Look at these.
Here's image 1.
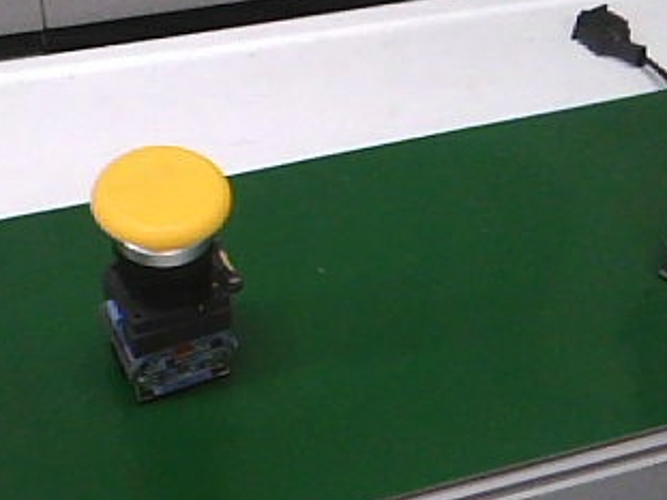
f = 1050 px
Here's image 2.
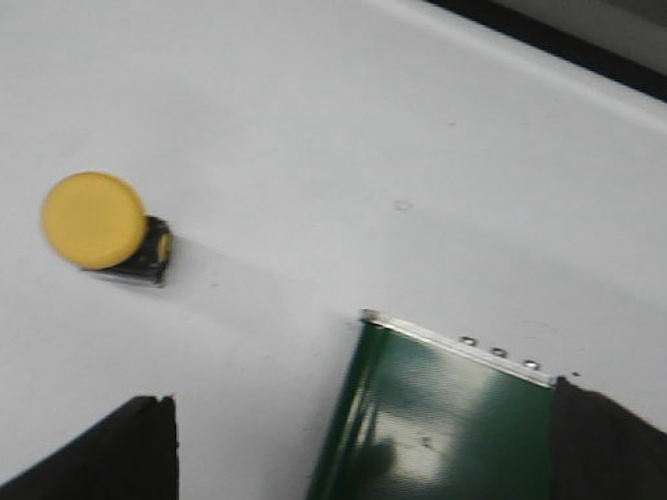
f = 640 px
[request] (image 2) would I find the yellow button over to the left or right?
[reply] left
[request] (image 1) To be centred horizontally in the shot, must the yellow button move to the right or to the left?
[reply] right
